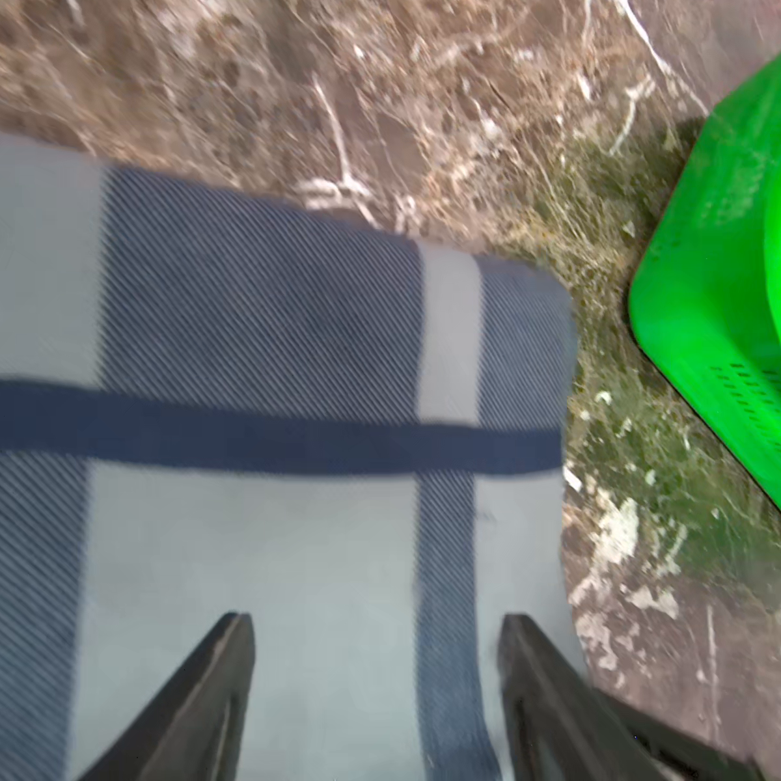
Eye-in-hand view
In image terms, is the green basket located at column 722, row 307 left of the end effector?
no

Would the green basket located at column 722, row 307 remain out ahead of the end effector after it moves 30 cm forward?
no

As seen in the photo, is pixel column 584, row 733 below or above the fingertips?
below

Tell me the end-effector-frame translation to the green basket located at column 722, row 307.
right: 16.2 cm, up: 2.7 cm, forward: 13.7 cm

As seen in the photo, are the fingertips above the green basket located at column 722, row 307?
no

